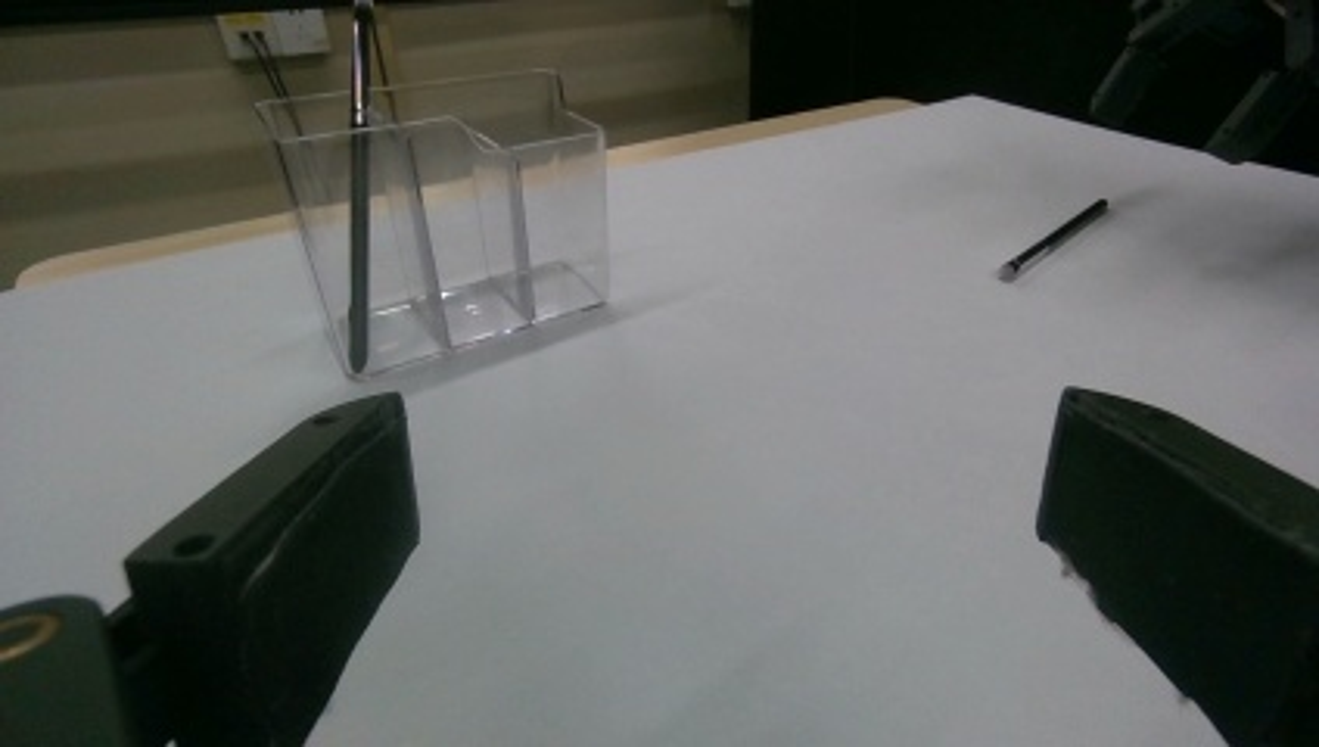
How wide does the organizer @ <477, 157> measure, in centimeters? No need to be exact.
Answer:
12 centimeters.
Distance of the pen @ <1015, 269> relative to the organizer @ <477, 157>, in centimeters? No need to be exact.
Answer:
28 centimeters.
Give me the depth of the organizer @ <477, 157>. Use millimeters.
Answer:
263 millimeters.
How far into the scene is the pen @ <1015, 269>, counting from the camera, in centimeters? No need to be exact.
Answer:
36 centimeters.
